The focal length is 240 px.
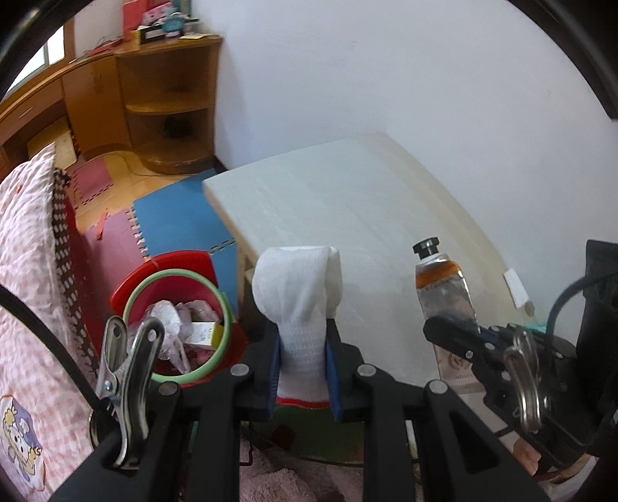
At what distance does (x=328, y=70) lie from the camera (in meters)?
0.43

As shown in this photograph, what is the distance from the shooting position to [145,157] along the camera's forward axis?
1.11 meters

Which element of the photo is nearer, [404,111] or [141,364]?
[141,364]

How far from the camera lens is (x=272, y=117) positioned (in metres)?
0.69

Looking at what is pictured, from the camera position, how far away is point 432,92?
0.983 feet

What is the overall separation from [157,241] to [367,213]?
1063 mm

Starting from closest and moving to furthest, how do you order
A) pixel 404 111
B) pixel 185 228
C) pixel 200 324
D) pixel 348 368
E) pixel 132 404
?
pixel 132 404
pixel 348 368
pixel 404 111
pixel 200 324
pixel 185 228

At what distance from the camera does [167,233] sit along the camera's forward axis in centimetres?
104.6

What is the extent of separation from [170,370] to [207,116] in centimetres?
115.1

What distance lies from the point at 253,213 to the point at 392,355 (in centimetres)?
21.3

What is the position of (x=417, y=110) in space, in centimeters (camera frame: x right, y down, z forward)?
(23.4, -29.7, 34.7)

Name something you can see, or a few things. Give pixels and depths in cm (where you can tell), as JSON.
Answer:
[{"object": "white knit glove", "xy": [299, 297], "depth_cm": 9.9}, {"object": "pale table", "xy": [366, 201], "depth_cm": 30.9}, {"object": "red trash bin", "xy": [174, 309], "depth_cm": 47.1}, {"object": "small white slip", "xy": [515, 288]}]

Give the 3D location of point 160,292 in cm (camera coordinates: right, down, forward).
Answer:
(-33.3, 7.2, 50.1)

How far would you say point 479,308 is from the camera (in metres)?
0.27

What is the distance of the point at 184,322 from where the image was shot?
0.47m

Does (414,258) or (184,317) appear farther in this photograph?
(184,317)

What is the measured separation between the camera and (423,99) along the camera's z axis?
0.32m

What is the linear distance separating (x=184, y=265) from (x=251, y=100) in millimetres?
649
